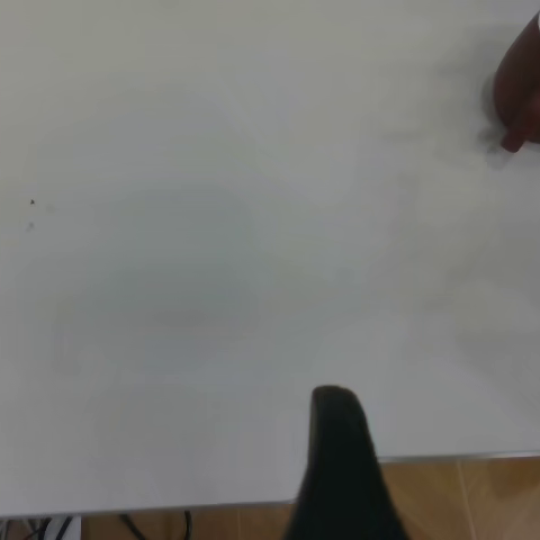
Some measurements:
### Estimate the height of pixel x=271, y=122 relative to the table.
About 0.0 cm.

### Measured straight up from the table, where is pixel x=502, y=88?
About 2.0 cm.

